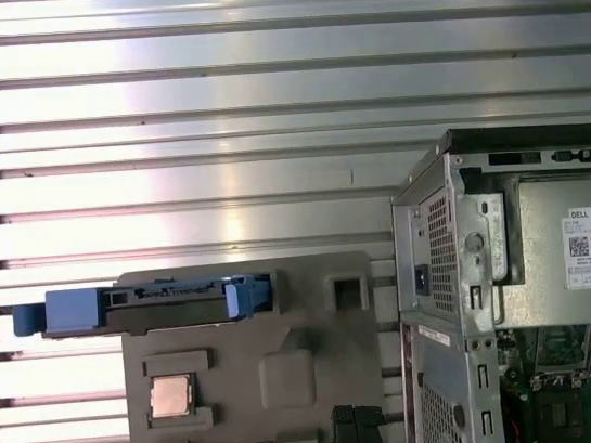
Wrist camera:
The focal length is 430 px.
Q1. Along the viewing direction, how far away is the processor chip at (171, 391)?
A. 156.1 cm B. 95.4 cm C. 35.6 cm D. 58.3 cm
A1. C

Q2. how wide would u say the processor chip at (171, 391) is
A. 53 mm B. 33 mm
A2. B

